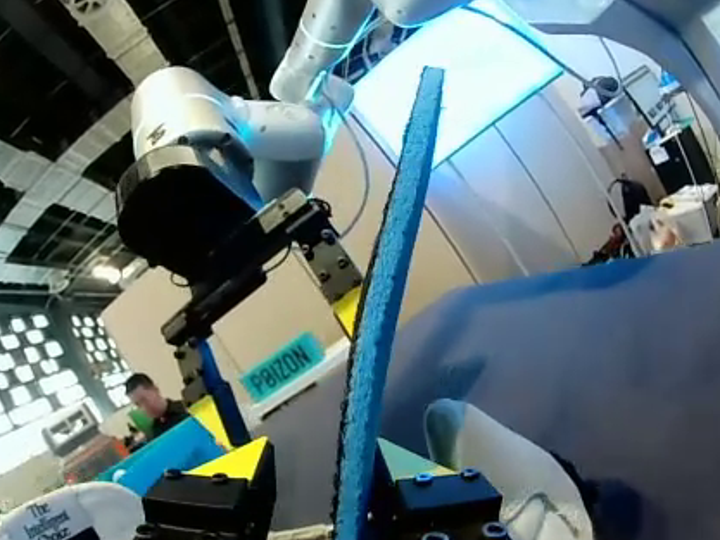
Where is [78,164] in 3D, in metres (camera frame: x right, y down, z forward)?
(-4.503, -1.865, 4.485)

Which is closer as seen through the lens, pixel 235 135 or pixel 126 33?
pixel 235 135

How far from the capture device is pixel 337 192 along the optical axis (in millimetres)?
2222

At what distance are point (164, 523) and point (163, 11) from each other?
5641 millimetres

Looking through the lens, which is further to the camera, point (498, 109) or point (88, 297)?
point (88, 297)

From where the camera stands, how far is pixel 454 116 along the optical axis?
1.736m

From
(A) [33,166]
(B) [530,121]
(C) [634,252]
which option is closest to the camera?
(C) [634,252]

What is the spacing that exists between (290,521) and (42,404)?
8186 mm

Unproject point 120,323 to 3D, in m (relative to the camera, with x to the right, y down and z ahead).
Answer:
(-1.761, 0.367, 2.252)

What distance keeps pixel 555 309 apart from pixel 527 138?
91.92 inches

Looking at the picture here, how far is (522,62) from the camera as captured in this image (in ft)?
5.007

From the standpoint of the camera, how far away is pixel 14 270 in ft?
16.417

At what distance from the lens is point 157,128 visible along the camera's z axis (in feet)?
0.828

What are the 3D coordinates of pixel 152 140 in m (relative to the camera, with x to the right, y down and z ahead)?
(-0.164, -0.109, 0.248)

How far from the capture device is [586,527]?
0.250 feet

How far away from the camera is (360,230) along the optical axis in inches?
88.53

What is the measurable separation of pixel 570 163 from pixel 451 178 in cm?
99.0

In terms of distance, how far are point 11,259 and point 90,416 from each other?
5.076 m

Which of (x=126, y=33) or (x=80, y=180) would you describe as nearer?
(x=126, y=33)

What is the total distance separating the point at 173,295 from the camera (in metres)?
2.285

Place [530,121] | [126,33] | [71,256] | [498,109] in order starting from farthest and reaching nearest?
[71,256] > [126,33] > [530,121] > [498,109]

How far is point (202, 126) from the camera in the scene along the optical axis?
251mm

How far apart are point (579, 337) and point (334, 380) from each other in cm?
65.5
